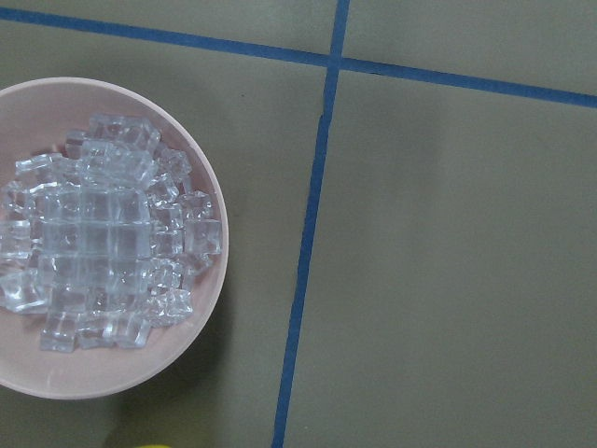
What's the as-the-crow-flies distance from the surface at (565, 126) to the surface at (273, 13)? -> 26.5 centimeters
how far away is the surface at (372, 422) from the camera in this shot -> 37.4 centimeters
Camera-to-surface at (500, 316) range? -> 37.2 centimeters
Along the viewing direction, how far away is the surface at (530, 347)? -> 37.3 centimeters
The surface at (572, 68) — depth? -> 36.5 centimeters
